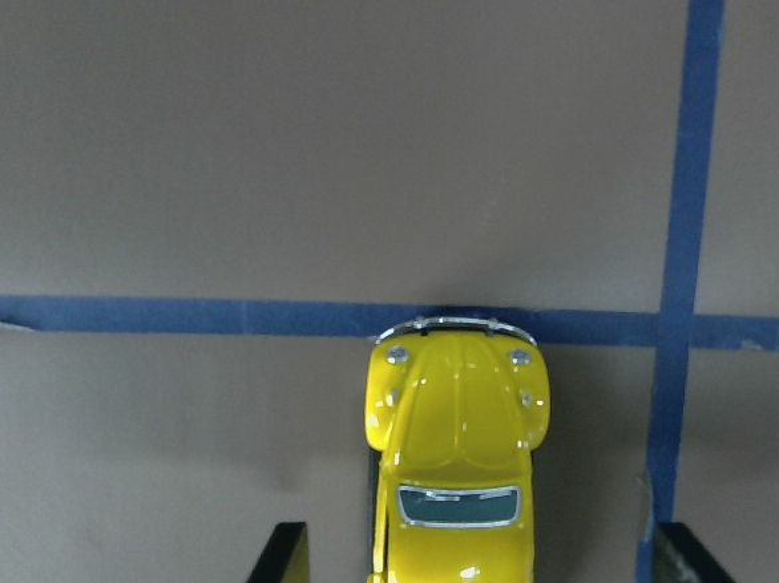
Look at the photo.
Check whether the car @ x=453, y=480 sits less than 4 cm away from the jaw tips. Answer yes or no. Yes
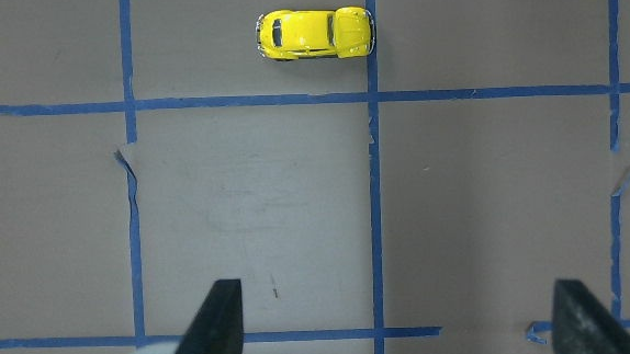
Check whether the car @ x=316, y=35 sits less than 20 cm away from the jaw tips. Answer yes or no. No
